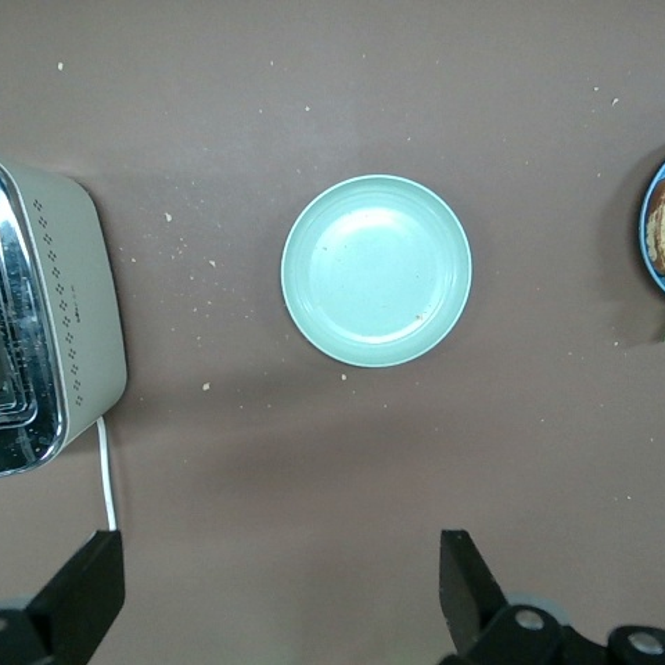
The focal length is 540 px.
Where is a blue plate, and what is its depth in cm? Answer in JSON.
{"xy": [376, 256], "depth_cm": 57.0}
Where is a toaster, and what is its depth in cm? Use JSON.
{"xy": [0, 236], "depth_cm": 37.9}
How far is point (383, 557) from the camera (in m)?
0.636
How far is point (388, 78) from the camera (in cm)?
54.5
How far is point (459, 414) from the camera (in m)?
0.610
